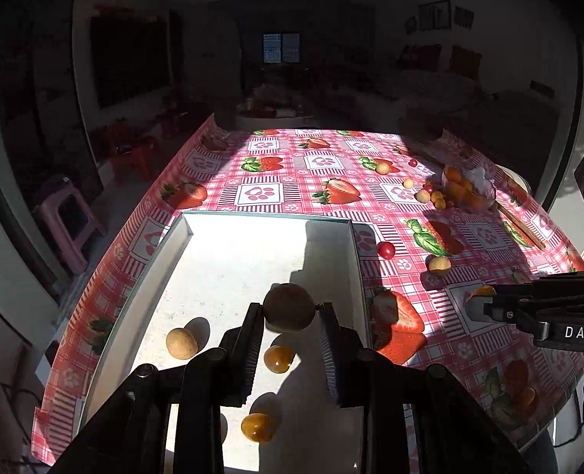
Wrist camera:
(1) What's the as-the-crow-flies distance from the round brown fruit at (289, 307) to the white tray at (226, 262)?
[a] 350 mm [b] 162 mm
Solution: [b]
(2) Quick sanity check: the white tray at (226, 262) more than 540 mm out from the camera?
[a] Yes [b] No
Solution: [b]
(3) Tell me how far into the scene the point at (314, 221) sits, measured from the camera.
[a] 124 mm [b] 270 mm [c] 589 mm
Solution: [b]
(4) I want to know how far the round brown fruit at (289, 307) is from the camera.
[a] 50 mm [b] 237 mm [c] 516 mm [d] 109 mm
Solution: [d]
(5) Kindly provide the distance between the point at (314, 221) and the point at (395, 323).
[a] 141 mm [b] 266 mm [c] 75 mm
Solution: [a]
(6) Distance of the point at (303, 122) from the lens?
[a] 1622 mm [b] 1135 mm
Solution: [a]
